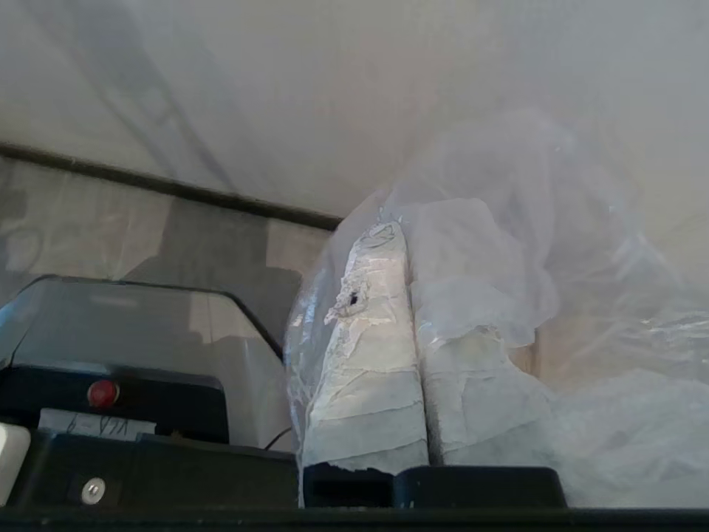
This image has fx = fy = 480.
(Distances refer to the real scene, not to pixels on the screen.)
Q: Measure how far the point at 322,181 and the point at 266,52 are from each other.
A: 247 mm.
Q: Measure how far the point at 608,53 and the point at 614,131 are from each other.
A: 96 mm.
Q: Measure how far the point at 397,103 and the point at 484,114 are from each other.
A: 86 mm.
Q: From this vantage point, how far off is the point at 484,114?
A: 458 mm.
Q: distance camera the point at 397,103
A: 476 mm.
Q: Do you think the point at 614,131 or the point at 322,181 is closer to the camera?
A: The point at 614,131.
